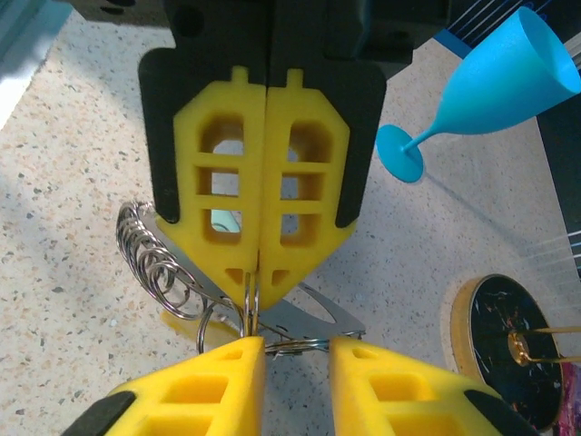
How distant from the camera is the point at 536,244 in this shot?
0.503 metres

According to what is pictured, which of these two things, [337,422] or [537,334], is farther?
[537,334]

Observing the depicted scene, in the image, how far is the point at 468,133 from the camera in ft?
1.103

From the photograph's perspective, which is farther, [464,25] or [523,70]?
[464,25]

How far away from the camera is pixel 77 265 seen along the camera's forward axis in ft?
0.694

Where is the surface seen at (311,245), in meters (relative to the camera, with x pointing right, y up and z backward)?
(0.005, -0.006, -0.095)

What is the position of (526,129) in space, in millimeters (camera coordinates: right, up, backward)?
(425, 166, -635)

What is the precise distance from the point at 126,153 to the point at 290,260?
203 millimetres

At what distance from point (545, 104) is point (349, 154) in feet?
0.933

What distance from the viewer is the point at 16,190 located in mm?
210

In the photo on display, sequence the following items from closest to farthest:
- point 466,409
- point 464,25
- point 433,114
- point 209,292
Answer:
point 466,409 < point 209,292 < point 433,114 < point 464,25

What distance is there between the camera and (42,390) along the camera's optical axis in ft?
0.603

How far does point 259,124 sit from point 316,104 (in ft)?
0.044

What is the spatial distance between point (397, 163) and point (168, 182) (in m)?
0.352

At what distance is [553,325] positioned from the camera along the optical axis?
45.0 cm

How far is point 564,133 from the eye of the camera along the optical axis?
2.049 ft

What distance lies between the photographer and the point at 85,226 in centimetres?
22.1
